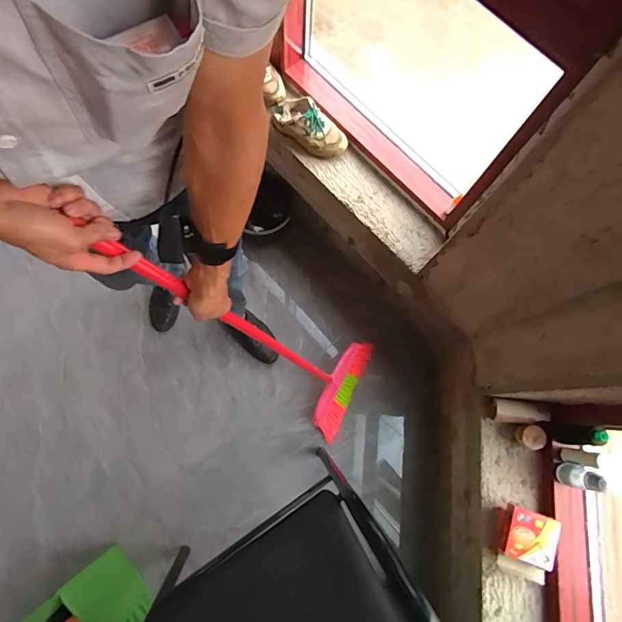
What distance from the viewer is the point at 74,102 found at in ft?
0.817

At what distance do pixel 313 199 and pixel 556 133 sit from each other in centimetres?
79.3

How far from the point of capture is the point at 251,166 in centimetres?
38.9

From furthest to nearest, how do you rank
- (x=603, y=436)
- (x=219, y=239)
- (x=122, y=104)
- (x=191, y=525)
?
(x=191, y=525) → (x=603, y=436) → (x=219, y=239) → (x=122, y=104)

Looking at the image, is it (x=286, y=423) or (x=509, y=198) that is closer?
(x=509, y=198)

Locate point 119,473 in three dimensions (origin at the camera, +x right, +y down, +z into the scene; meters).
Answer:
(-0.637, 0.539, 1.291)

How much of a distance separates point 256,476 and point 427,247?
2.957 ft

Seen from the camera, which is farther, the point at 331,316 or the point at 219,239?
the point at 331,316

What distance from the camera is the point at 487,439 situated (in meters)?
1.003

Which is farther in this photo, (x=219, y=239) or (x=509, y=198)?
(x=509, y=198)

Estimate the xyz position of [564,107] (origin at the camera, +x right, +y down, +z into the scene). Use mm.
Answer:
(418, -336, 642)

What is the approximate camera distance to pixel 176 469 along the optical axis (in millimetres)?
1266

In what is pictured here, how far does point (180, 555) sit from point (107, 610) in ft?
0.782

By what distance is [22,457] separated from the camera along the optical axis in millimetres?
1261

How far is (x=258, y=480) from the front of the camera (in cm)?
126.9

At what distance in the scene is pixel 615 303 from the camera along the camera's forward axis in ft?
2.003

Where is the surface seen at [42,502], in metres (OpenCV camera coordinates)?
(-0.853, 0.606, 1.234)

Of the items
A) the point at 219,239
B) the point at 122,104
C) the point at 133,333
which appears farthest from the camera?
the point at 133,333

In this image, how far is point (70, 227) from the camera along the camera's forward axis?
391mm

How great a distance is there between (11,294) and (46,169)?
1352 millimetres

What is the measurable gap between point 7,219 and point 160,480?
3.696 feet

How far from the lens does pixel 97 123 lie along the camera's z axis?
0.900ft

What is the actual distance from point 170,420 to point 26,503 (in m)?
0.502
